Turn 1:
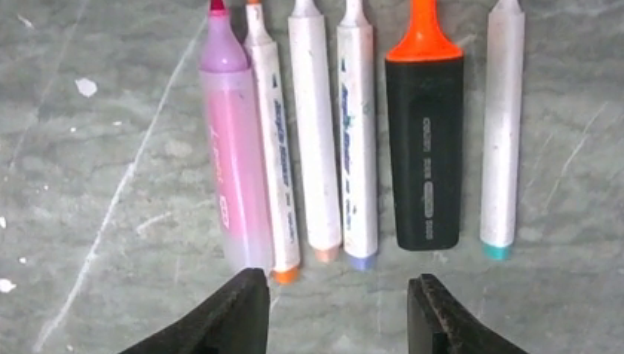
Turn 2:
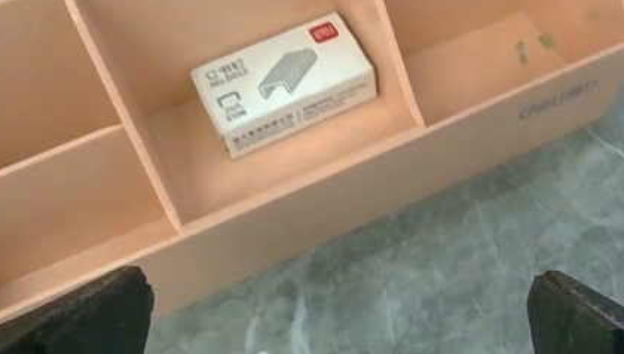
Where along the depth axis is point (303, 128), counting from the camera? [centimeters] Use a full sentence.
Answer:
The camera sees point (303, 128) at a depth of 21.8 cm.
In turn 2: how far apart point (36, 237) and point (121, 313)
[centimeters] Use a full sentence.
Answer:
Point (36, 237) and point (121, 313) sit about 8.2 cm from each other.
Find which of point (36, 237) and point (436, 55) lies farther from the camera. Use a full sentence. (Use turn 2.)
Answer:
In terms of distance to the camera, between point (36, 237) and point (436, 55) the larger belongs to point (436, 55).
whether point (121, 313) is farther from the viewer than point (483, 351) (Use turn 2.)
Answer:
no
